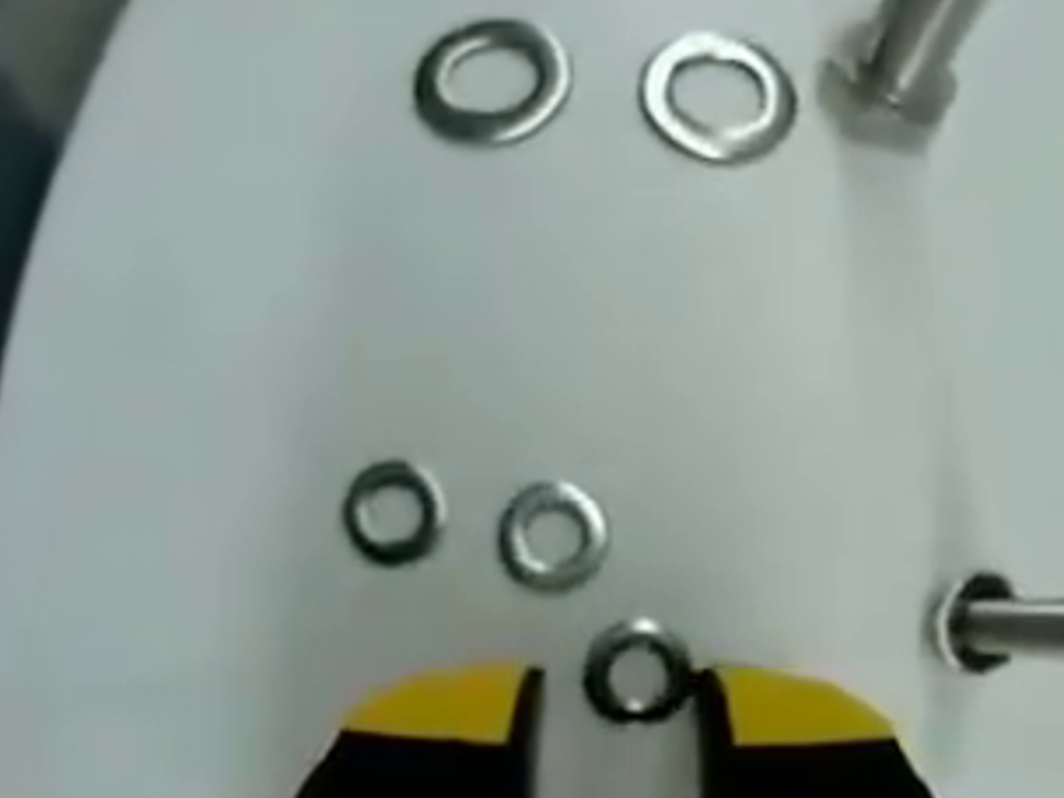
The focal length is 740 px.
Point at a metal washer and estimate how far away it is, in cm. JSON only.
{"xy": [628, 638], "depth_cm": 12.1}
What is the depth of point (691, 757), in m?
0.114
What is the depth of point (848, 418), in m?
0.134
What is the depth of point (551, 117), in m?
0.156
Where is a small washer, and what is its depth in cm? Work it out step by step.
Location: (740, 141)
Endpoints: (646, 75), (793, 124)
Size in pixels = sqrt((793 - 646)^2 + (124 - 75)^2) = 155 px
Actual size: about 3.4 cm
Depth = focal length * actual size / size in pixels = 740 * 3.4 / 155 = 16.2 cm
